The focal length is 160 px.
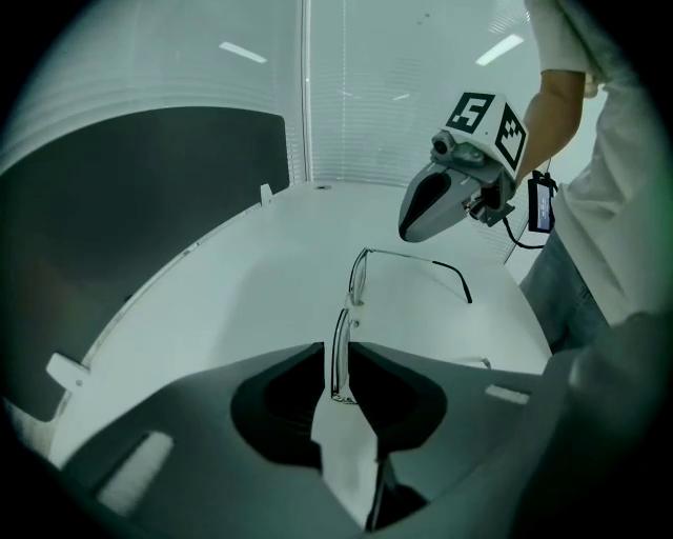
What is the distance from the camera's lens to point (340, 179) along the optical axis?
0.692 m

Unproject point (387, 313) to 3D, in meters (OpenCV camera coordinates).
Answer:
(0.057, 0.051, 0.167)

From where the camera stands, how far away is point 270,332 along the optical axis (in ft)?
0.477

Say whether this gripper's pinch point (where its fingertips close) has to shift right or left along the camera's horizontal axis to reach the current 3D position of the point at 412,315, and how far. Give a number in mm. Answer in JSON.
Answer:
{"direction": "right", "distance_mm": 78}

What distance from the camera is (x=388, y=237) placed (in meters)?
0.293

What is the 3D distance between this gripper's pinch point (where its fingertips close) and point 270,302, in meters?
0.105

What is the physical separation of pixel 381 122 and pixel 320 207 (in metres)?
0.522

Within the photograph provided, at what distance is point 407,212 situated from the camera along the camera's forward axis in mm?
181

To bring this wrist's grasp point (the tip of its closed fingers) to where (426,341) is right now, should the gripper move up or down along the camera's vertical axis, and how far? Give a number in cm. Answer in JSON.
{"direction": "down", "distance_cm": 2.2}

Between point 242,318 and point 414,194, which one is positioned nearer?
point 242,318

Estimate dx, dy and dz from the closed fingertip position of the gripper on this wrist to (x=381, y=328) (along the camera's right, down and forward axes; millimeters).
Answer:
(38, 10, 43)

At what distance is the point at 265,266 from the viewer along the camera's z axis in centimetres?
22.0

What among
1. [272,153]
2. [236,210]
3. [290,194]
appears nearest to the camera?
[236,210]

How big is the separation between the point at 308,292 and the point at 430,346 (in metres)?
0.146

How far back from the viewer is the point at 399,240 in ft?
0.933

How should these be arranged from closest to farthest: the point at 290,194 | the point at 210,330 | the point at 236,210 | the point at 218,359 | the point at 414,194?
the point at 218,359 < the point at 210,330 < the point at 414,194 < the point at 236,210 < the point at 290,194

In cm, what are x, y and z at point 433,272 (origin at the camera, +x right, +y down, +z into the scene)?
(14.8, 0.7, 22.0)

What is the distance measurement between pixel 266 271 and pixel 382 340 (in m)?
0.172

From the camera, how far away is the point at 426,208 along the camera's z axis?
0.163 meters

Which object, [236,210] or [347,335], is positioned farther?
[236,210]

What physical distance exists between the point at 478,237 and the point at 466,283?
229 millimetres

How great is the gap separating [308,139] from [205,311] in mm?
796

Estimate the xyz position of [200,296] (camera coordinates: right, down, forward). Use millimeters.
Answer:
(-179, 38, 170)

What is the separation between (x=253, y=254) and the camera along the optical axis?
24.3cm

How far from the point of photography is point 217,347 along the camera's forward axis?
0.125 metres

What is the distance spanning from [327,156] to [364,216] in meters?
0.500
